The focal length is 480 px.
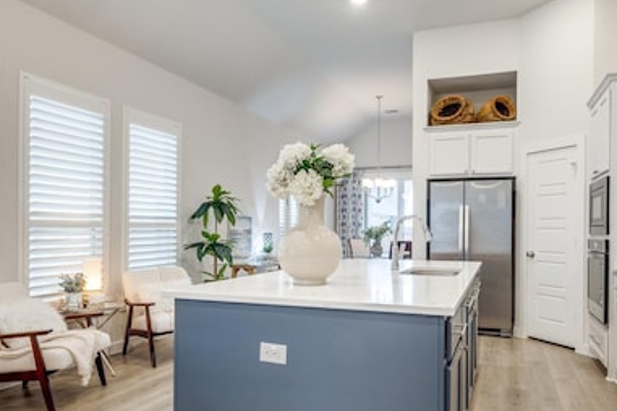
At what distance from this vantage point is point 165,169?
5614 mm

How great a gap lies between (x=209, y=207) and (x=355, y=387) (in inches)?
177

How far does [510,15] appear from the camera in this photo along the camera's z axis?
17.6 ft

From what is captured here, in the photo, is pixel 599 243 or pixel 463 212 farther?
pixel 463 212

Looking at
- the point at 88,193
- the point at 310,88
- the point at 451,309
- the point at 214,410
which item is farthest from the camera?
the point at 310,88

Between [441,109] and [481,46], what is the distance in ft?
2.74

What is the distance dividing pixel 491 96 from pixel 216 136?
367 centimetres

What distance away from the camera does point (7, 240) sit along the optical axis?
385 cm

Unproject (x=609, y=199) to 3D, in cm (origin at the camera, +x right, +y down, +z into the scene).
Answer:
(240, -4, 365)

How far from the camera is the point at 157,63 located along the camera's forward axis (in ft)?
17.9

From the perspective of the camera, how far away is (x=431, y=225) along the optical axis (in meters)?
5.57

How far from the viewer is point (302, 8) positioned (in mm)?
5298

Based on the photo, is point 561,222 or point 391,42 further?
point 391,42

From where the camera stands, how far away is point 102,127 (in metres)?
4.77

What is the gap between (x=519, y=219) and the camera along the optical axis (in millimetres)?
5262

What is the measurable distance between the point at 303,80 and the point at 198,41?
2276 mm

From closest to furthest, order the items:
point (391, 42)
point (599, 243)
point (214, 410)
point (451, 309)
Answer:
point (451, 309) < point (214, 410) < point (599, 243) < point (391, 42)

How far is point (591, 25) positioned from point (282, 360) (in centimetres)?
453

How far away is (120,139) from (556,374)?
4.60m

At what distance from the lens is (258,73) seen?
6.52 m

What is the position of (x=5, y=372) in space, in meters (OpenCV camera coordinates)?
(-1.95, 1.09, 3.21)

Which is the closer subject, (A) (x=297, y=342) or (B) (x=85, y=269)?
(A) (x=297, y=342)

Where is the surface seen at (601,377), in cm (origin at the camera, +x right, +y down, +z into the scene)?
(239, 141, 366)
